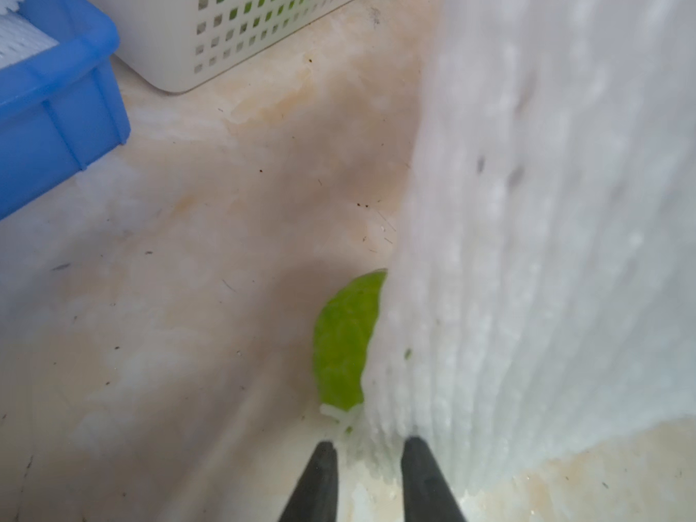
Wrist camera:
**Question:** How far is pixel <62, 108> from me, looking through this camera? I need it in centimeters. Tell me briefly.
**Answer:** It's about 15.1 cm away.

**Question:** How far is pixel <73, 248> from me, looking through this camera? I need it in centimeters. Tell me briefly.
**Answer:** It's about 16.8 cm away.

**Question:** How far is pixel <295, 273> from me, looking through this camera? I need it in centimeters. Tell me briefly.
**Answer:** It's about 18.9 cm away.

